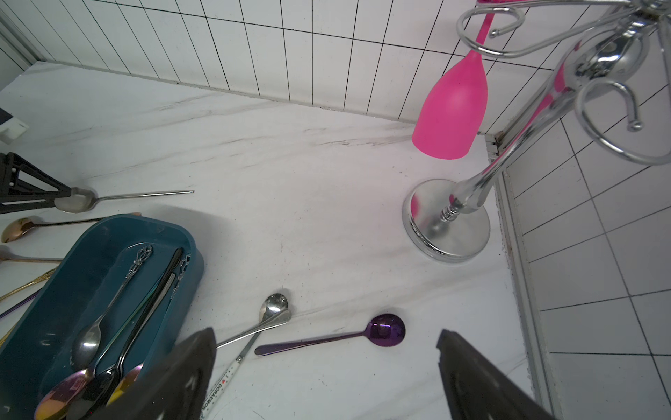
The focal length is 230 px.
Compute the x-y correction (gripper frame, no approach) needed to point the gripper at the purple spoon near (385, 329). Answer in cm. right by 8.0cm, down by 19.3cm
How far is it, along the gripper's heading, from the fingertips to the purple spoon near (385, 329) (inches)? 6.2in
